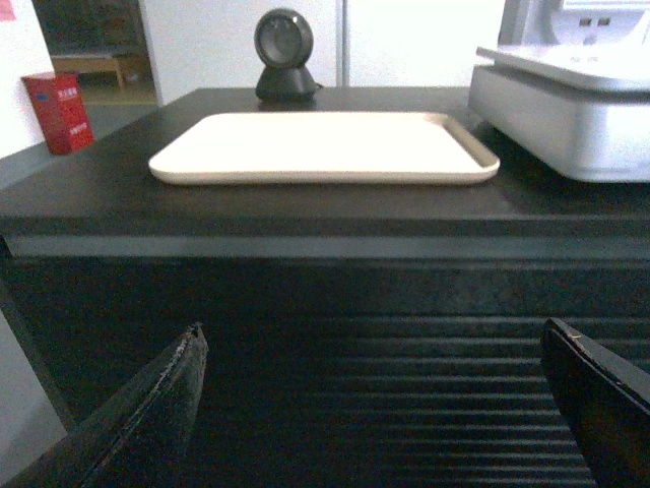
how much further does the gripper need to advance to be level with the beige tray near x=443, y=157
31.9 centimeters or so.
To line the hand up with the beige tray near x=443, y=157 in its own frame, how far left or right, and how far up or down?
It's 9.9 centimeters right and 5.3 centimeters down.
